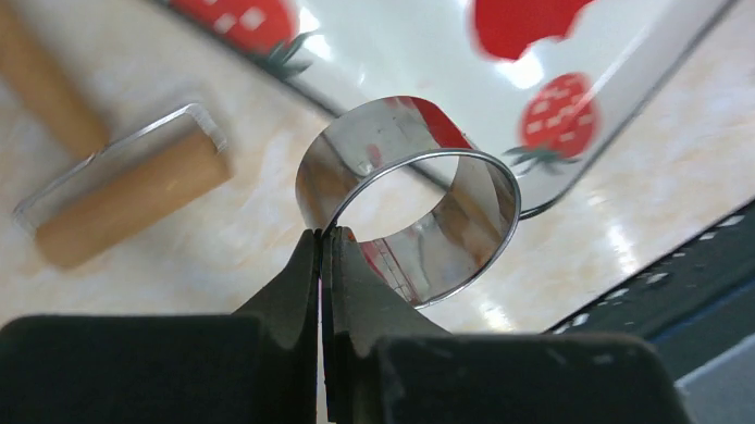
[request] Is a small leftward camera yaw a good way to centre the wooden roller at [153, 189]?
[reply] yes
[request] Pushing the wooden roller rightward: does that bring it nearer the image centre?
[reply] yes
